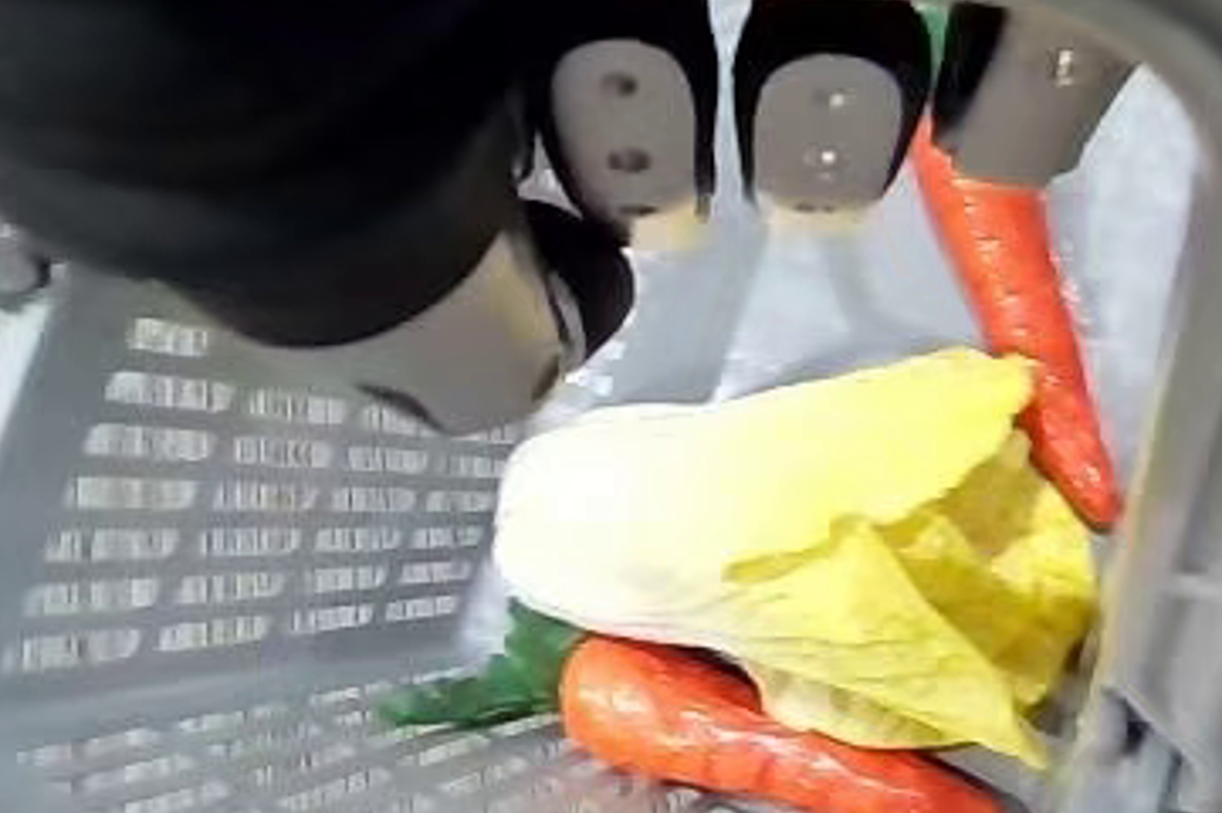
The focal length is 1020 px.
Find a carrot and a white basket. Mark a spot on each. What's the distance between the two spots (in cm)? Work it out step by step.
Carrot: pixel (655, 713), depth ~ 31.7 cm
White basket: pixel (181, 570), depth ~ 29.7 cm
Difference across the image ~ 14.7 cm
Depth difference = 31.7 - 29.7 = 2.0 cm
Total distance = sqrt(difference across the image**2 + depth difference**2) = sqrt(14.7**2 + 2.0**2) = 14.8 cm
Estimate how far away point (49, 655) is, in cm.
27.0
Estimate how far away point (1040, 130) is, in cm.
10.5
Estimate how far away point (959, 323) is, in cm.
34.9
